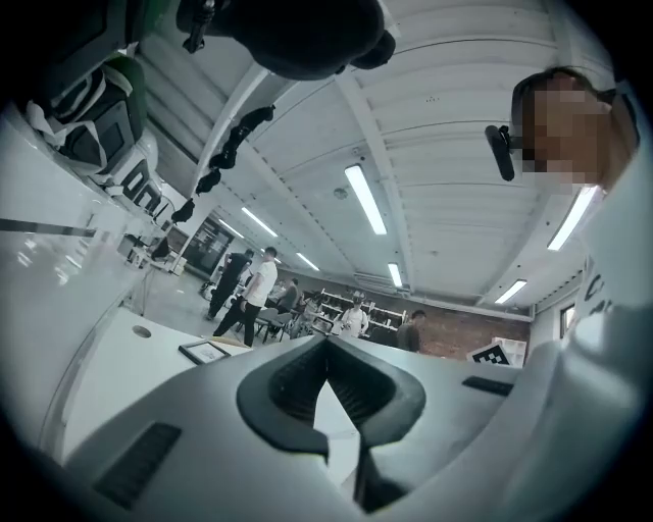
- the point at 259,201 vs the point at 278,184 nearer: point at 278,184
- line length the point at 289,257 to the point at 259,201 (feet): 6
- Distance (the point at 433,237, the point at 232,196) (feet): 16
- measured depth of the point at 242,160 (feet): 8
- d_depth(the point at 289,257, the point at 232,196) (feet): 4
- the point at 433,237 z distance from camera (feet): 8
